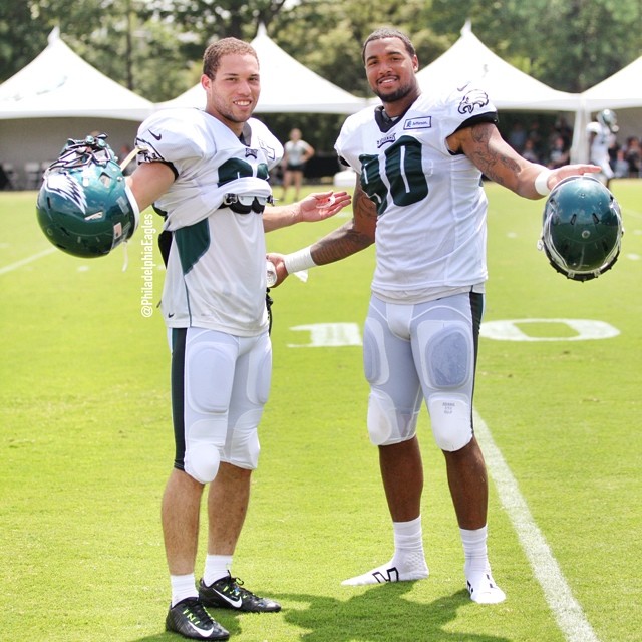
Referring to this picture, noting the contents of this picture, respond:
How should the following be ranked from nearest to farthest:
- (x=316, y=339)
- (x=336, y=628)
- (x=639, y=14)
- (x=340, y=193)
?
(x=336, y=628) < (x=340, y=193) < (x=316, y=339) < (x=639, y=14)

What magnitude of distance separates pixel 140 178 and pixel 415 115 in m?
1.13

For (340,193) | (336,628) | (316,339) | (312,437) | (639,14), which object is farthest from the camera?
(639,14)

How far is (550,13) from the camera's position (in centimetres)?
5241

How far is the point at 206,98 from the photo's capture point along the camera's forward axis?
4469mm

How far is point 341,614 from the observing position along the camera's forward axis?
4406 mm

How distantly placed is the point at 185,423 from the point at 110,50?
56.7m

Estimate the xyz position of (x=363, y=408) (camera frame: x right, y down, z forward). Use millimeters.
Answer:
(282, 580, 7926)

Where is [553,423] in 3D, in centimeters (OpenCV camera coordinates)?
(141, 62, 729)

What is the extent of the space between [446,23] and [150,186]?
51070 millimetres

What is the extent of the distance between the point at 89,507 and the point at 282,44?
5117 cm

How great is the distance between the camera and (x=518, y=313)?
11.9 metres

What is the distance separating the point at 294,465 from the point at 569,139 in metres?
37.0

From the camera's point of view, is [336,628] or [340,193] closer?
[336,628]

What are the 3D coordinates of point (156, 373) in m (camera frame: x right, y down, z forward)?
(-1.27, 0.41, 9.27)

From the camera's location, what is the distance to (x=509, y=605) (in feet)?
14.5

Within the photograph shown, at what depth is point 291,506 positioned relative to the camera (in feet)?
18.9

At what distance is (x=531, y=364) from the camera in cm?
916

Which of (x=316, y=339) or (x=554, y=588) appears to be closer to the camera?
(x=554, y=588)

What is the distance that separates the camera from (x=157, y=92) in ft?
212

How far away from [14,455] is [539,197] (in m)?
3.86

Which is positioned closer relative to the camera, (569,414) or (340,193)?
(340,193)

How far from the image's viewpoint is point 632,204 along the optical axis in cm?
2659
